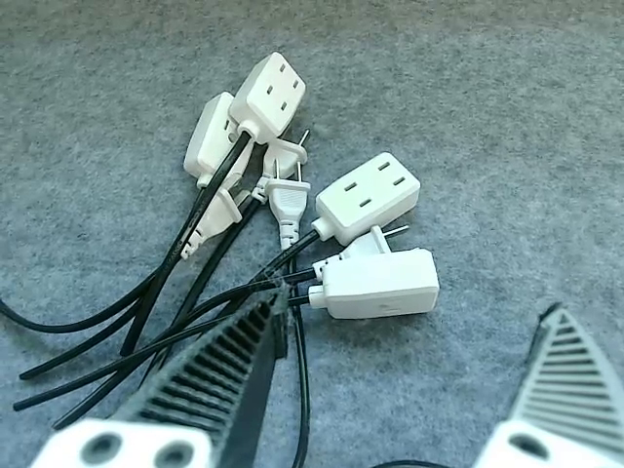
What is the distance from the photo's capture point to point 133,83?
33.2cm

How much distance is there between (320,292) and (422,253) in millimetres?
51

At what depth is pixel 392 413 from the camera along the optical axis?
0.203 m

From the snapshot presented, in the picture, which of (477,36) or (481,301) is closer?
(481,301)

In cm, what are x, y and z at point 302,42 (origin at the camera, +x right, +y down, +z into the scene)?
(-0.9, -14.6, 33.4)

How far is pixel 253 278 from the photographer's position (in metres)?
0.237

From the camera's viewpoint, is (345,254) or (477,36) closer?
(345,254)

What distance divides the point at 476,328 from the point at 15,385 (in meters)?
0.237

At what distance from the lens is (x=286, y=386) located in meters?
0.214

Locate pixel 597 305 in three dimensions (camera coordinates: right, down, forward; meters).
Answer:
(0.143, 0.035, 0.223)

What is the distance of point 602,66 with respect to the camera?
0.294 m

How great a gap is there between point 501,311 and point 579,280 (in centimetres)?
4.6

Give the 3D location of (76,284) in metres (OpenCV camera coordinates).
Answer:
(-0.137, 0.028, 0.256)

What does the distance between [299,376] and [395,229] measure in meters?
0.092

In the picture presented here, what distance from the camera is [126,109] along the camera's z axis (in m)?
0.322

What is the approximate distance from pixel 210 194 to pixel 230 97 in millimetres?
70

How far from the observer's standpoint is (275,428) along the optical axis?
0.204m

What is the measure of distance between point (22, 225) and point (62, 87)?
11.7 centimetres

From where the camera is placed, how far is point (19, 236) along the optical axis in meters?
0.278

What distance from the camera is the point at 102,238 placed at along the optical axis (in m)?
0.272

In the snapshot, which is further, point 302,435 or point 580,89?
point 580,89
